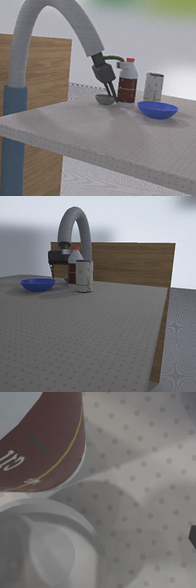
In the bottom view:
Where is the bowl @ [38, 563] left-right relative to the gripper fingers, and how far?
About 4 centimetres to the left.
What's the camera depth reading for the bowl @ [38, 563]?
Maybe 13 centimetres.
